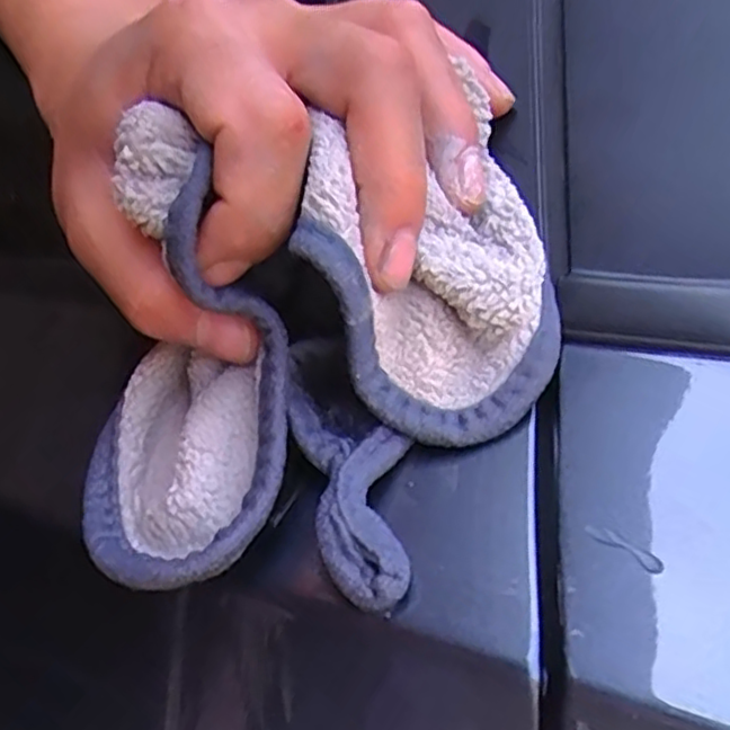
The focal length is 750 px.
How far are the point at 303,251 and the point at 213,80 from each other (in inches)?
1.81

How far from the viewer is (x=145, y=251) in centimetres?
19.6

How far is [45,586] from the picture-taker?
18.92 inches

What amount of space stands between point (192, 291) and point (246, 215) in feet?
0.077

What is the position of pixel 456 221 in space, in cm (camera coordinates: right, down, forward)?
(2.5, -3.8, 20.0)

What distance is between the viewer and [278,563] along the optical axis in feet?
0.610

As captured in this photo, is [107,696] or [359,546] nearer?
[359,546]

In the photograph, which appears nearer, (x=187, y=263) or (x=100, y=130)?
(x=187, y=263)

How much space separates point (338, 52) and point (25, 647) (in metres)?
0.439

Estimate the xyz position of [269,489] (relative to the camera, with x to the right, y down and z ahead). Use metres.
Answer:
(-0.023, 0.030, 0.180)

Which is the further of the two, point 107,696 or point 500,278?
point 107,696

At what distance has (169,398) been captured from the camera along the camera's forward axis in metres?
0.225

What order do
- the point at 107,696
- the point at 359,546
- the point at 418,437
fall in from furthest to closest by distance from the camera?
the point at 107,696, the point at 418,437, the point at 359,546

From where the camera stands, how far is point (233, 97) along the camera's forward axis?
174 mm

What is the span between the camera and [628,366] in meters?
0.187

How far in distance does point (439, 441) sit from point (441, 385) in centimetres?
1.4

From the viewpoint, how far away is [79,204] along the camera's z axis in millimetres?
209

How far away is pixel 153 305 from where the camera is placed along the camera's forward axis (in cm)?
19.6

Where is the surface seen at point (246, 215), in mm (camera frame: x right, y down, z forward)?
(-28, -35, 176)

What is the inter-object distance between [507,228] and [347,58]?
0.199 ft

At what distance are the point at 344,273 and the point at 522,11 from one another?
0.403 feet

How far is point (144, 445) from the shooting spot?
0.702ft

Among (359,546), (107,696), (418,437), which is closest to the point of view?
(359,546)
